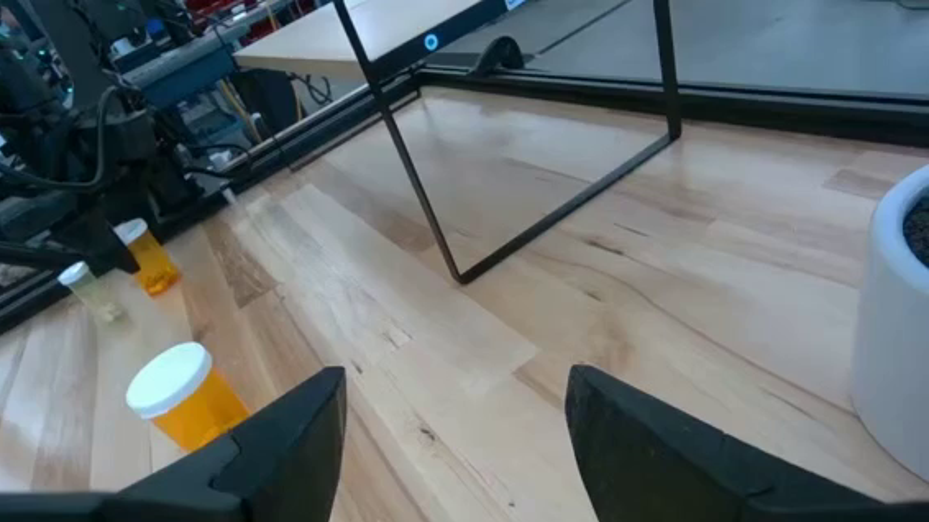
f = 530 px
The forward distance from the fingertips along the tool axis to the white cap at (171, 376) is 0.140 m.
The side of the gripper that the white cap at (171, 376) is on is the left.
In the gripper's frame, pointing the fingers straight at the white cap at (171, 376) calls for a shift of 0.131 m left and 0.076 m down.
